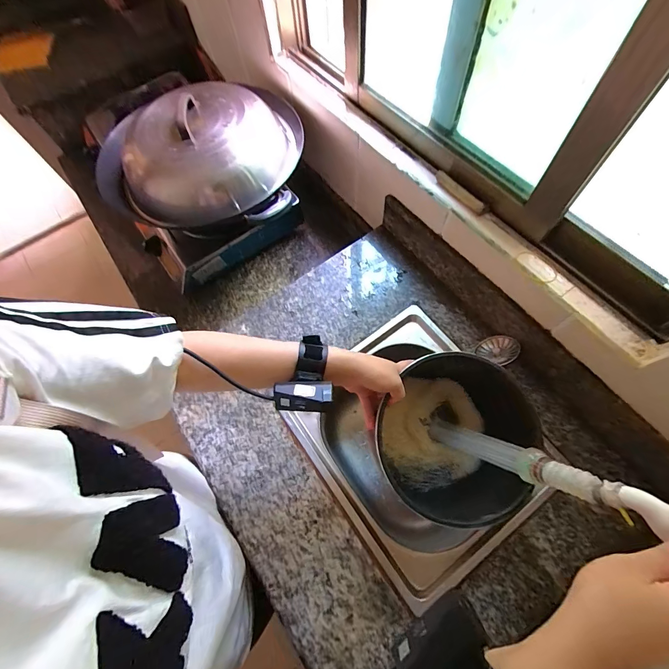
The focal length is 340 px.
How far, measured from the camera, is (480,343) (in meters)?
0.632

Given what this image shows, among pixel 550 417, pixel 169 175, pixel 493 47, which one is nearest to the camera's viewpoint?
pixel 493 47

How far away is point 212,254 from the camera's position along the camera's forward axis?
0.813 metres

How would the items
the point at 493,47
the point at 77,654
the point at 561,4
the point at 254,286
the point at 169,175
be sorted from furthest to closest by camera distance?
the point at 254,286 → the point at 169,175 → the point at 493,47 → the point at 561,4 → the point at 77,654

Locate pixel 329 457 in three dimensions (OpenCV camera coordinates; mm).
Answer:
(-9, 215, 603)

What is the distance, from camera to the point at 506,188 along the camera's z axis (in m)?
0.543

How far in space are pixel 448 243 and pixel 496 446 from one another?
36.3 cm

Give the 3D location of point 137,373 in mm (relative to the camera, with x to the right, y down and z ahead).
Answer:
(-178, 35, 310)

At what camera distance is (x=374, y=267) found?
0.717 m

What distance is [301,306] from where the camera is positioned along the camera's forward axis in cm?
69.6

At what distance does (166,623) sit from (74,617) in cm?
6.4

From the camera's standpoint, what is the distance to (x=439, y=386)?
61.4cm

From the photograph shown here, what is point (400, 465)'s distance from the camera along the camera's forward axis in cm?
59.7

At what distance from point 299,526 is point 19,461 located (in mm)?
433

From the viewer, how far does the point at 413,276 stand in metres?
0.705

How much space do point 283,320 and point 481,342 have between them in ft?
1.240

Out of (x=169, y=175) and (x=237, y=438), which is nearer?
(x=237, y=438)

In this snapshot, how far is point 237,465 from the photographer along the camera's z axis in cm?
57.8

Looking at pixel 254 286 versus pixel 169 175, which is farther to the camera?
pixel 254 286

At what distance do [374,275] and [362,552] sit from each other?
0.492m

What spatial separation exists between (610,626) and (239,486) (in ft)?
1.581

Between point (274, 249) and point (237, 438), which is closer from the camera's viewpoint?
point (237, 438)

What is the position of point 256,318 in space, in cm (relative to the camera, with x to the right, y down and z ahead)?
(-15.7, -3.2, 68.8)
